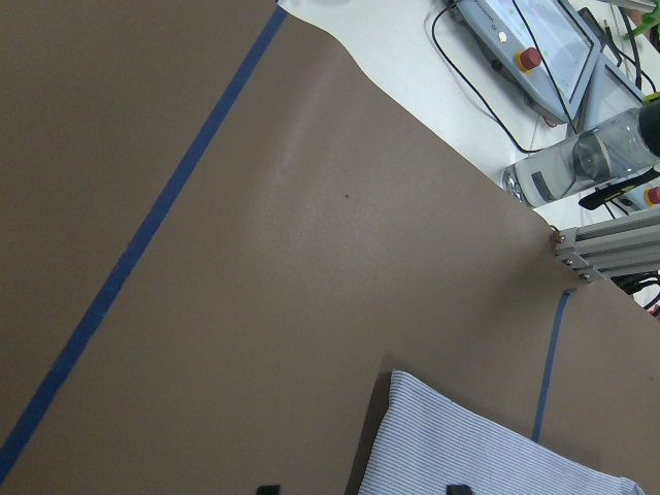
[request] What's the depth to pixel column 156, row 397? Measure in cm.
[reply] 29.7
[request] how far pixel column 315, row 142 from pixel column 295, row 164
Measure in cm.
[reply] 2.8
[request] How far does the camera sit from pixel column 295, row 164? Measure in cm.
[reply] 38.0
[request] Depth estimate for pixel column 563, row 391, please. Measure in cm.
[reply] 49.3
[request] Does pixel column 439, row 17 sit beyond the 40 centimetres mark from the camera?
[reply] yep
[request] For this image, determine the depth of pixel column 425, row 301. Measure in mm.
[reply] 422
